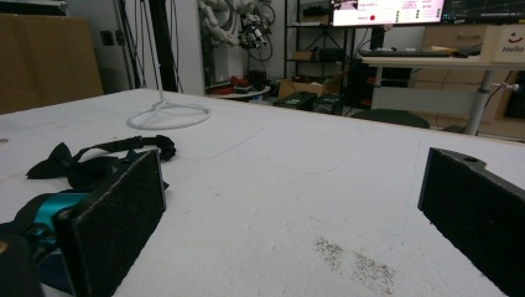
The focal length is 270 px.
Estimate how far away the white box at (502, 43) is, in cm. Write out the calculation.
Real span ≈ 14.3 cm
Opposite edges: (502, 26), (502, 62)
Span in the image = 62 − 26 = 36 px
Distance from the camera = focal length × real span / span in the image = 270 × 14.3 / 36 = 107.2 cm
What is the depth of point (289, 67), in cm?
345.1
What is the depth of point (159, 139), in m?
0.33
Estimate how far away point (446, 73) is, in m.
2.07
